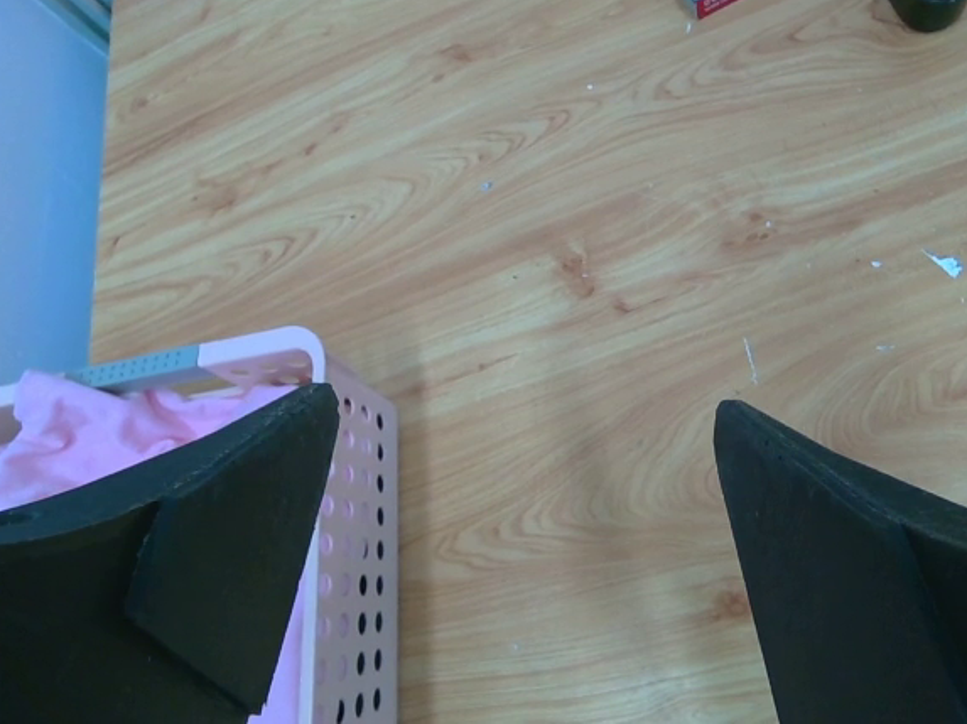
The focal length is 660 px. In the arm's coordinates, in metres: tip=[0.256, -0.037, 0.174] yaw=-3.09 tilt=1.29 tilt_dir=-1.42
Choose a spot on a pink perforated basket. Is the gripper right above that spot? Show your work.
Pink perforated basket: pixel (348, 596)
Where the gripper would land: (641, 506)
Offset right in the picture ≈ -0.108 m
Offset up in the picture ≈ -0.040 m
Picture right, in the arm's axes = (cos(yaw), sin(yaw)) = (cos(-3.09), sin(-3.09)) = (-0.999, -0.052)
Picture up, in the arm's axes = (-sin(yaw), cos(yaw)) = (0.052, -0.999)
Move = offset right * picture right + offset up * picture up = -0.108 * (-0.999, -0.052) + (-0.040) * (0.052, -0.999) = (0.106, 0.046) m
Target = tip + move = (0.256, -0.037) + (0.106, 0.046) = (0.362, 0.009) m
Distance to move = sqrt(0.106^2 + 0.046^2) = 0.116 m
Lined up (within 0.02 m)? 0.116 >= 0.02, so no
